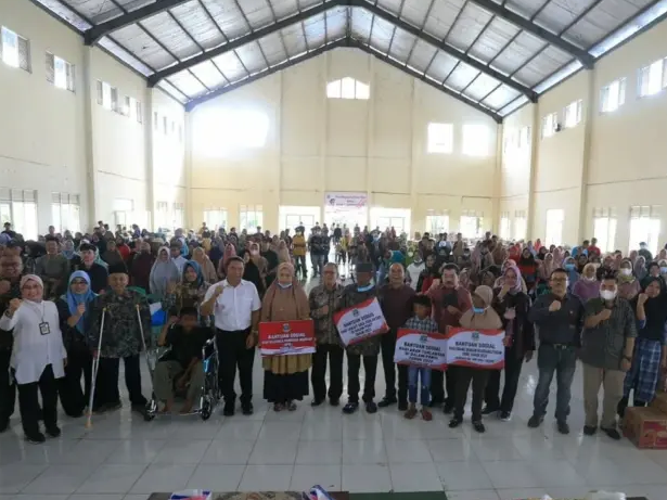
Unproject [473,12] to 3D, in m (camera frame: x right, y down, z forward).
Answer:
(4.67, -7.89, 16.57)

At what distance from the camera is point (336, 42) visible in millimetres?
24534

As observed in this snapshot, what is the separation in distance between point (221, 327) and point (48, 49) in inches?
500

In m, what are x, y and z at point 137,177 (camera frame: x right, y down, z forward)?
(-7.71, -2.85, 20.24)

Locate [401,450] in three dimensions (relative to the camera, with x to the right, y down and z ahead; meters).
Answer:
(0.64, 1.88, 4.59)

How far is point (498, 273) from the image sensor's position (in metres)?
7.45

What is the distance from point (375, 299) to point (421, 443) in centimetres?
149

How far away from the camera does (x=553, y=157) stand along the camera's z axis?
65.8 feet

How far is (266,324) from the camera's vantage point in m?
5.28

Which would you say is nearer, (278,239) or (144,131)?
(278,239)

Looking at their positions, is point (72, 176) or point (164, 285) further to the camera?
point (72, 176)

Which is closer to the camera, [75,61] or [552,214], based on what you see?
[75,61]

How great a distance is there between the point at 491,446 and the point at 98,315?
4.12m

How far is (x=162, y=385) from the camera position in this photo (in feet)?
17.3

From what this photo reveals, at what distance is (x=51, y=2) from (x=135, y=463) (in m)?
13.8

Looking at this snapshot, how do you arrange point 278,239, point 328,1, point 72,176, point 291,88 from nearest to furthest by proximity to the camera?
point 278,239 → point 72,176 → point 328,1 → point 291,88

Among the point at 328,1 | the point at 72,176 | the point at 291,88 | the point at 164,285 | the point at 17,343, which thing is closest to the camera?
the point at 17,343

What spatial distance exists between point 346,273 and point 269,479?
12.9 m

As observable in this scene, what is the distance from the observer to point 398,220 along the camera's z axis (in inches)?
1020

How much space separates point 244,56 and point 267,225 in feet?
26.2

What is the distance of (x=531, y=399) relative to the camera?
5.91 meters

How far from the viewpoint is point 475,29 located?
17.8 metres

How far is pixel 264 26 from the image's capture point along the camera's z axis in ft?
64.6
